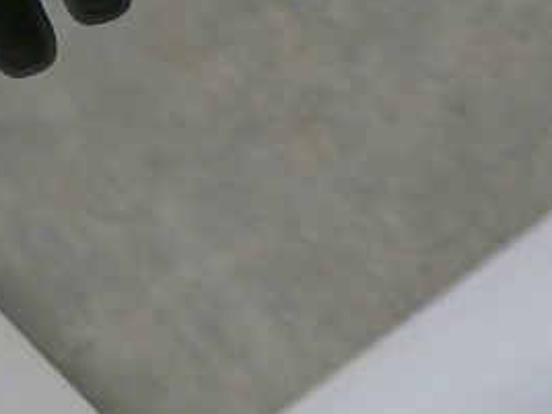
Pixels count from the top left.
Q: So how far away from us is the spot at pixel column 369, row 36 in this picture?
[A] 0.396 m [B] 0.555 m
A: [B]
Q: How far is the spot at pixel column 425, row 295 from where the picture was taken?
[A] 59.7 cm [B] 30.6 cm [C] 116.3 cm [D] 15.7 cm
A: [A]
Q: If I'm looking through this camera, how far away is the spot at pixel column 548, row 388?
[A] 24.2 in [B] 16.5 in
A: [B]
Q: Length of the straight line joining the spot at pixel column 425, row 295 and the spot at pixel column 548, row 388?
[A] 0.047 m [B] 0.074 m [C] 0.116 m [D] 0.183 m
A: [D]
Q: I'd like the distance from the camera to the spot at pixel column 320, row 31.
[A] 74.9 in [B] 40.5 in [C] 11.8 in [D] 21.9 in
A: [D]
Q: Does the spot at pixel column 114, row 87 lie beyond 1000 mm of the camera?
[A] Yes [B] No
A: [B]
